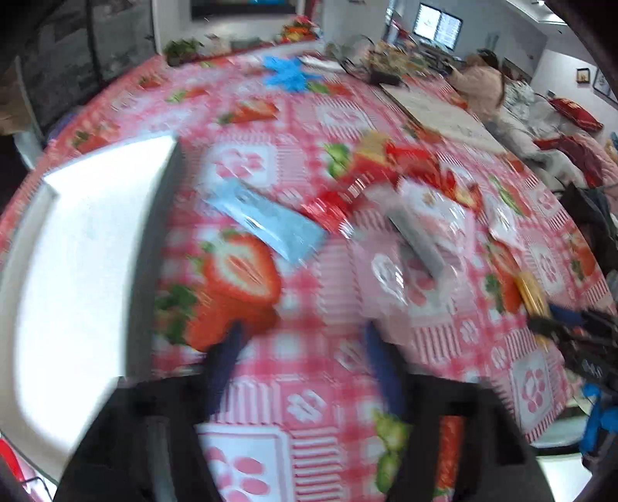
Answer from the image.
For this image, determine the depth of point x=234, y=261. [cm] 15.4 centimeters.
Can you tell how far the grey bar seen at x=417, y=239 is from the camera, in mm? 161 millimeters.
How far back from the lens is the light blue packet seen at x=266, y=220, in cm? 15.9 centimeters.
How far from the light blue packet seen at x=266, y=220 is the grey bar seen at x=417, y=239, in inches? 4.3 inches.
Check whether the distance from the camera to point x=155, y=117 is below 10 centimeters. No.
